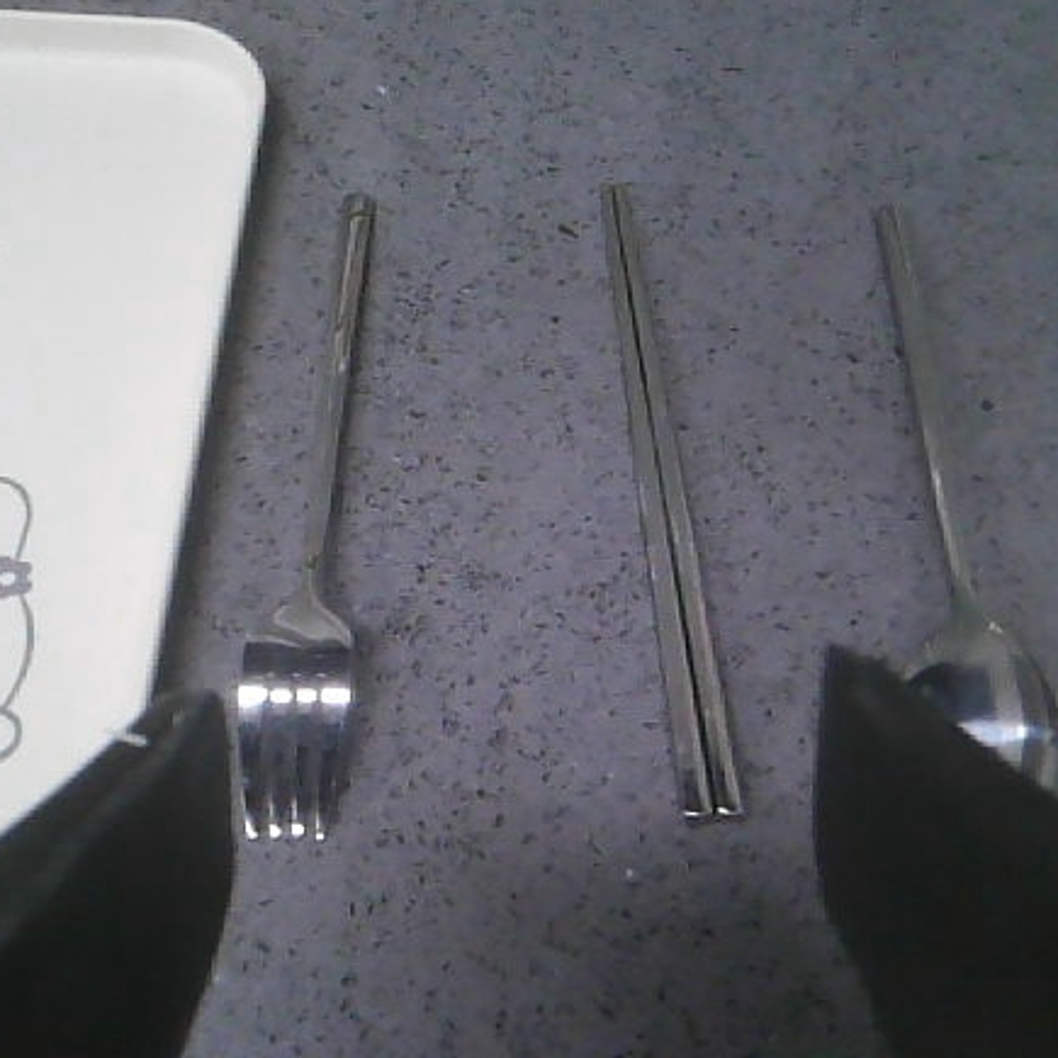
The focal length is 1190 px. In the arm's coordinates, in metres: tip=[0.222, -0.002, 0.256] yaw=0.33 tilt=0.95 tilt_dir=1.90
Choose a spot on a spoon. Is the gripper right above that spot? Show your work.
Spoon: pixel (971, 670)
Where the gripper would land: (543, 1021)
Offset right in the picture ≈ 0.102 m
Offset up in the picture ≈ 0.075 m
Picture right, in the arm's axes = (cos(yaw), sin(yaw)) = (cos(0.33), sin(0.33)) = (0.946, 0.324)
Picture up, in the arm's axes = (-sin(yaw), cos(yaw)) = (-0.324, 0.946)
Move = offset right · picture right + offset up · picture up = 0.102 · (0.946, 0.324) + 0.075 · (-0.324, 0.946) = (0.072, 0.104) m
Goal = tip + move = (0.222, -0.002) + (0.072, 0.104) = (0.294, 0.102) m
Distance to move = √(0.072² + 0.104²) = 0.126 m
Lined up (within 0.02 m)? 0.126 ≥ 0.02, so no
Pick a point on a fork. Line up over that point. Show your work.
Fork: pixel (297, 670)
Where the gripper would land: (543, 1021)
Offset right in the picture ≈ -0.054 m
Offset up in the picture ≈ 0.073 m
Picture right, in the arm's axes = (cos(yaw), sin(yaw)) = (cos(0.33), sin(0.33)) = (0.946, 0.324)
Picture up, in the arm's axes = (-sin(yaw), cos(yaw)) = (-0.324, 0.946)
Move = offset right · picture right + offset up · picture up = -0.054 · (0.946, 0.324) + 0.073 · (-0.324, 0.946) = (-0.075, 0.052) m
Goal = tip + move = (0.222, -0.002) + (-0.075, 0.052) = (0.147, 0.050) m
Distance to move = √((-0.075)² + 0.052²) = 0.091 m
Lined up to begin with (within 0.02 m)? 0.091 ≥ 0.02, so no
